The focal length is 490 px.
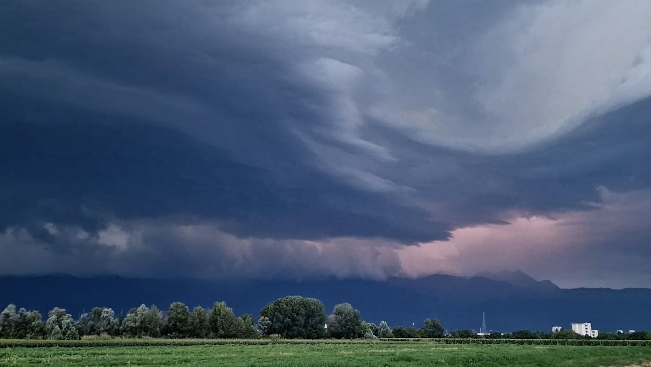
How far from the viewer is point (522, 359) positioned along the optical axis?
5929 centimetres

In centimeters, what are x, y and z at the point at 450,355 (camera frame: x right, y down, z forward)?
(1509, 2072, 5814)

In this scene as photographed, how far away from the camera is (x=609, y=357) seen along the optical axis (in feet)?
244

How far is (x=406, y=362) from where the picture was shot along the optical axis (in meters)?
45.6

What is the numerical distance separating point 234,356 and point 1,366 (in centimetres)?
2346

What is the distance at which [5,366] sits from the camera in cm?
3652

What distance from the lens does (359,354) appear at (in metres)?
58.0

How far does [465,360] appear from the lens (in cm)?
5116

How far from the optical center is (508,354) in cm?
6412

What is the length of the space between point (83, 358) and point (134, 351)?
2092 centimetres

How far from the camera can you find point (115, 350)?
236 ft

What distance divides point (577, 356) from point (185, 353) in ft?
193

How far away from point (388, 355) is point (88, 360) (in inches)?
1181

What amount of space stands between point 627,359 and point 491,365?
114 ft

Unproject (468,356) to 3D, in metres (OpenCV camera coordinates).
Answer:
(16.55, 19.98, 55.70)

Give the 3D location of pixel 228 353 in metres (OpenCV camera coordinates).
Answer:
(-12.13, 21.30, 61.10)

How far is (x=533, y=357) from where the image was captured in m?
63.0
